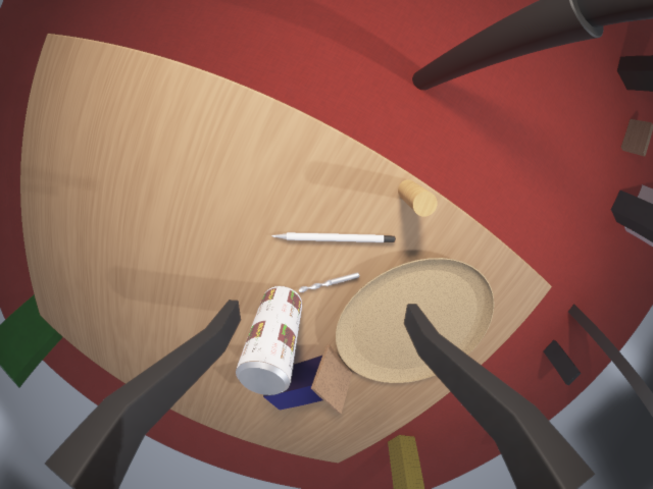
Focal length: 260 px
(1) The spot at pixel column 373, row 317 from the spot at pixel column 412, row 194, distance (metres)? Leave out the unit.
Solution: 0.186
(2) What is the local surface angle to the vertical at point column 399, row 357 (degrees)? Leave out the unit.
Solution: 90
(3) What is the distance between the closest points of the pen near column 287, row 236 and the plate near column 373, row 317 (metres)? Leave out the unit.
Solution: 0.027
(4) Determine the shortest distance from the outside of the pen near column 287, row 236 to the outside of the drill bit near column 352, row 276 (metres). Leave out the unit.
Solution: 0.041
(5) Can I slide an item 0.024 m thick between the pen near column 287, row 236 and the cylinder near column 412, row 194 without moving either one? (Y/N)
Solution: Y
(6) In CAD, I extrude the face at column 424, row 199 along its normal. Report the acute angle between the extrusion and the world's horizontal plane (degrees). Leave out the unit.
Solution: 90
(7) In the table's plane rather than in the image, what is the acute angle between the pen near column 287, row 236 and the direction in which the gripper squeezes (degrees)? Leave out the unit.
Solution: 0
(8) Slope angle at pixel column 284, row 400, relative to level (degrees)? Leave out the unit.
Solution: 0
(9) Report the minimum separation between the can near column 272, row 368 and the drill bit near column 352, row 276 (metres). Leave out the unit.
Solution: 0.005
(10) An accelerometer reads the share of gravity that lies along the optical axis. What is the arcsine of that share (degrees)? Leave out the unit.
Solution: 66
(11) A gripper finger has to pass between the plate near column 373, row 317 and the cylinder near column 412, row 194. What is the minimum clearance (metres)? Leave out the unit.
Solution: 0.068
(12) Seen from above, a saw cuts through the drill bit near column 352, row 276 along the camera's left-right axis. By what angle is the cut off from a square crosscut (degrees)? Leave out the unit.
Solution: 70
